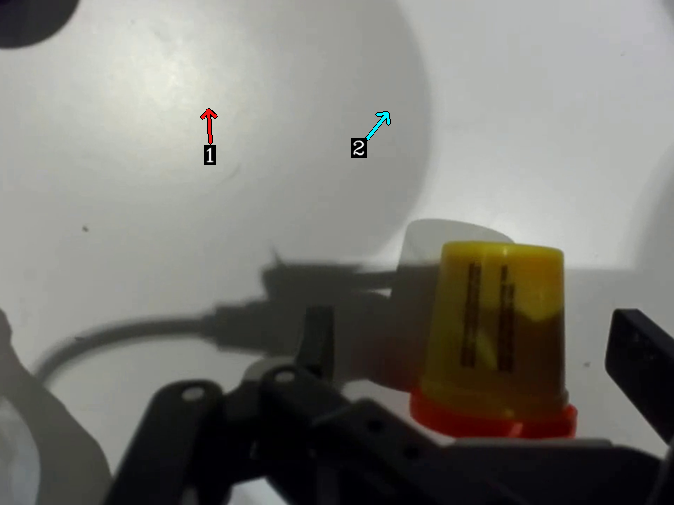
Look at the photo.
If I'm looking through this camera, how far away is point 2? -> 17.3 cm from the camera.
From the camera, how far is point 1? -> Maybe 16.9 cm.
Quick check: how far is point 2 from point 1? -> ~5.8 cm
